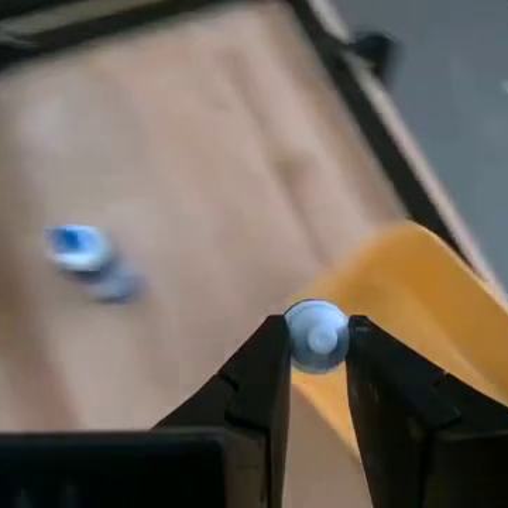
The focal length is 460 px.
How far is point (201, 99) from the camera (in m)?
0.442
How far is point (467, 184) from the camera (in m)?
1.390
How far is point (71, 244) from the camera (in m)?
0.278
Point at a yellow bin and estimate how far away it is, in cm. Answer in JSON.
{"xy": [405, 284], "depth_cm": 37.8}
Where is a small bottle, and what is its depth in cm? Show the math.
Pixel: (82, 253)
Opposite edges: (77, 278), (111, 244)
Span in the image = sqrt((111 - 77)^2 + (278 - 244)^2) = 48 px
Actual span: about 3.1 cm
Distance from the camera = focal length * actual span / span in the image = 460 * 3.1 / 48 = 29.7 cm
